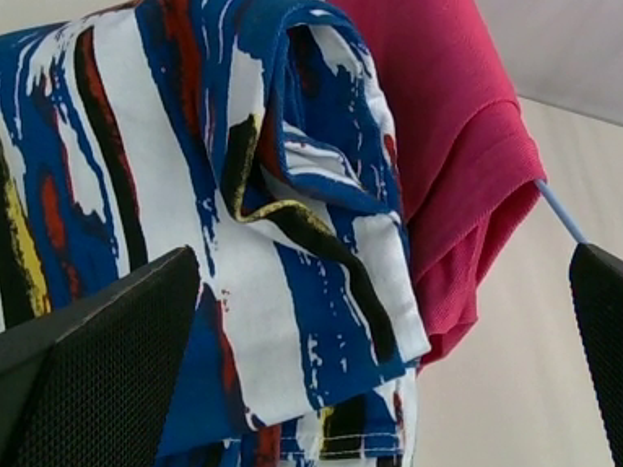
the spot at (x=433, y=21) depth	341 millimetres
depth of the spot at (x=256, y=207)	284 millimetres
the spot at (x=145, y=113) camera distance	305 millimetres
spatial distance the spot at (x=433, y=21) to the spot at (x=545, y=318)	376 millimetres
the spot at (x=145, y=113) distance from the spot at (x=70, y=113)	34 millimetres
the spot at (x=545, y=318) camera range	612 millimetres
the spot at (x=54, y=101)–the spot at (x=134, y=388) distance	223 millimetres
